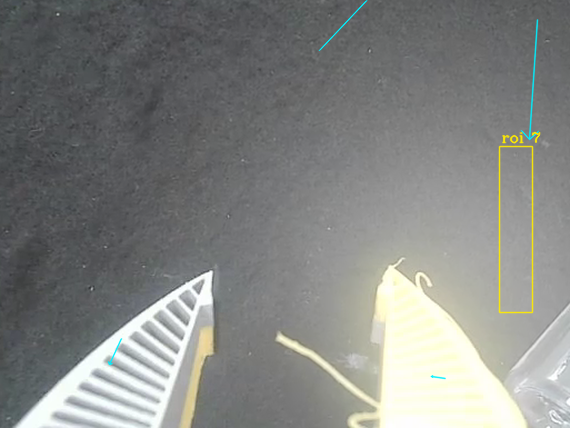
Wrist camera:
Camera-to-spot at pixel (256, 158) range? ~0.201 m
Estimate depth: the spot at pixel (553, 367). ~0.181 m
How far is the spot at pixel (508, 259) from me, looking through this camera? ~0.210 m
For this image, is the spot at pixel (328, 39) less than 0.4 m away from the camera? yep
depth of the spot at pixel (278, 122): ~0.208 m
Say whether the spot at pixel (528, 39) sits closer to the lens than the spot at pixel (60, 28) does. nope
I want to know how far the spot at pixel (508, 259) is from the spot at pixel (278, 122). ~0.110 m
